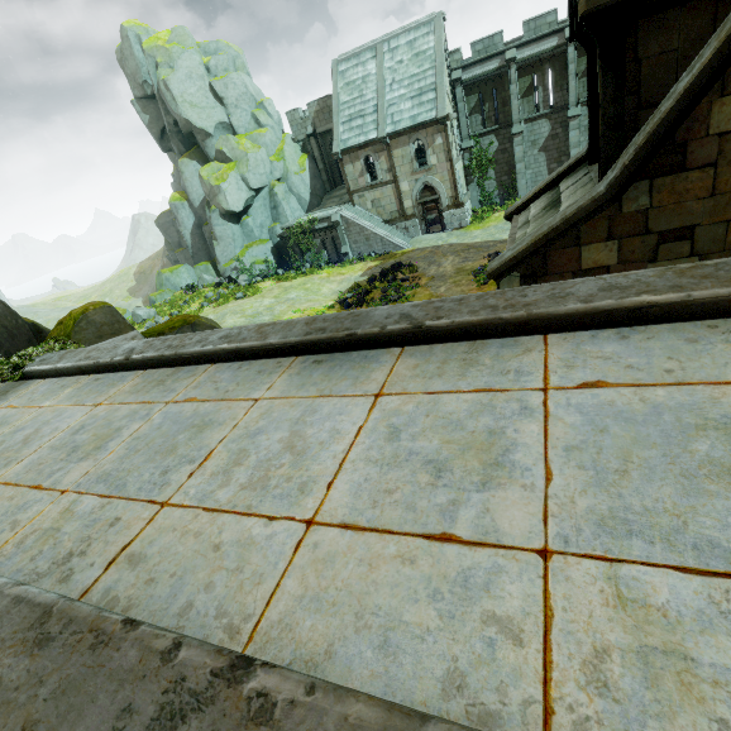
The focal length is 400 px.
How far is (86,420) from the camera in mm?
4811

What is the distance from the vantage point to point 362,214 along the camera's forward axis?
32465mm

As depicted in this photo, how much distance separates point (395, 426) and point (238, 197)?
34785 mm

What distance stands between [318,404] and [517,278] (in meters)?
5.44

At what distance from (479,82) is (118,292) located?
202 feet

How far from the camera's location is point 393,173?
101 ft

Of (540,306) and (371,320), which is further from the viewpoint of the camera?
(371,320)

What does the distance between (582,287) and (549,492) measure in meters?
2.13

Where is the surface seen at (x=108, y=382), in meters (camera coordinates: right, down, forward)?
(-3.66, 0.25, 5.77)

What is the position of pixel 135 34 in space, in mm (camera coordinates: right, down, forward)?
(-20165, -29061, 36329)

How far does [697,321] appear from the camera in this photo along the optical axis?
3.01m

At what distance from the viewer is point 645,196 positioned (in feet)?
20.7

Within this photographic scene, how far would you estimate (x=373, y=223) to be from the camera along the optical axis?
106 feet

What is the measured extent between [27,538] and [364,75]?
35.7 meters

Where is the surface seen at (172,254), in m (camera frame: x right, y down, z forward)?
(-27.34, -15.67, 57.91)

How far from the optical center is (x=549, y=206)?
885 cm

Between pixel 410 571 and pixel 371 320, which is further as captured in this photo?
pixel 371 320

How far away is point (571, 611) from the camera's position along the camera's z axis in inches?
63.8

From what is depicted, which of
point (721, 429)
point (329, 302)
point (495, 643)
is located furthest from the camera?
point (329, 302)

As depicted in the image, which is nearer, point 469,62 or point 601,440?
point 601,440

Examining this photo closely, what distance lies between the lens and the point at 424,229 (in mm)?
32152

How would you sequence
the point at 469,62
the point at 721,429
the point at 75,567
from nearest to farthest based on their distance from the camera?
the point at 721,429, the point at 75,567, the point at 469,62

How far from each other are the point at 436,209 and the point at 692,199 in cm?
2875
